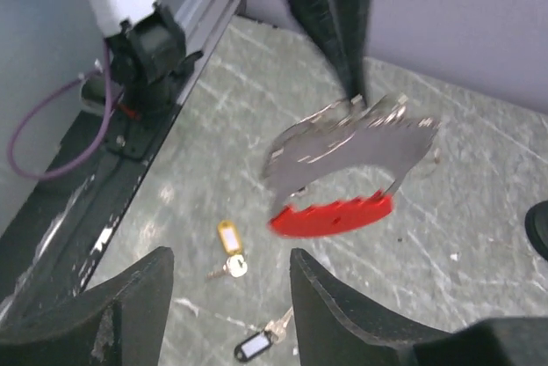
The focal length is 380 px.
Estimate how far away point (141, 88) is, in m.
0.494
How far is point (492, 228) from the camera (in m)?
0.544
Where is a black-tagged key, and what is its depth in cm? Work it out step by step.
Position in the image: (259, 342)
Endpoints: (235, 358), (271, 335)
Size in the image = sqrt((271 - 235)^2 + (358 - 335)^2) = 43 px
True size ≈ 4.8 cm
Distance from the camera = focal length * true size / size in the image = 380 * 4.8 / 43 = 42.4 cm
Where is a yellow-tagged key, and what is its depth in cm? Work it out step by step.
Position in the image: (227, 230)
Endpoints: (223, 221), (235, 253)
Size in the image = sqrt((235 - 223)^2 + (253 - 221)^2) = 34 px
True size ≈ 4.6 cm
Distance from the camera = focal length * true size / size in the image = 380 * 4.6 / 34 = 51.4 cm
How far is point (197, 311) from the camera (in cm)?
44.9
